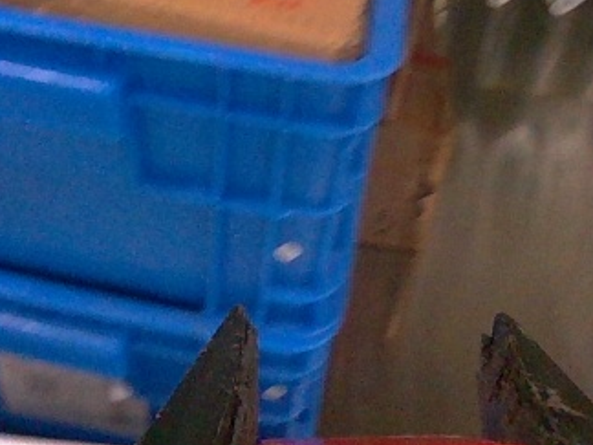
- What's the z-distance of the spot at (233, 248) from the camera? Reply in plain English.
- About 0.358 metres.
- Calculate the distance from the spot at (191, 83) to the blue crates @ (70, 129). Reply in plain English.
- About 0.056 metres apart.
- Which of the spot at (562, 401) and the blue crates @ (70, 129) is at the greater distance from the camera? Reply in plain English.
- The blue crates @ (70, 129) is deeper.
